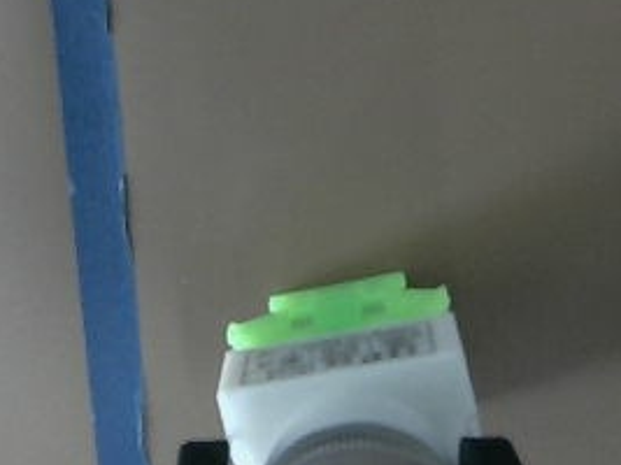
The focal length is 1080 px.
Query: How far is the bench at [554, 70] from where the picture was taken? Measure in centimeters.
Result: 17.9 centimeters
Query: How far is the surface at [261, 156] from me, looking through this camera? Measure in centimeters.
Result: 18.4 centimeters
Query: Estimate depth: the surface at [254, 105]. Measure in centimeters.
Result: 18.1 centimeters
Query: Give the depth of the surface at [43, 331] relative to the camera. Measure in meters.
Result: 0.195 meters
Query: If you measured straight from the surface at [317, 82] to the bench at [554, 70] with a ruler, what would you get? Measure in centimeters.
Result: 4.0 centimeters
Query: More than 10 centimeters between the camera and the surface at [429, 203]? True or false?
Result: True
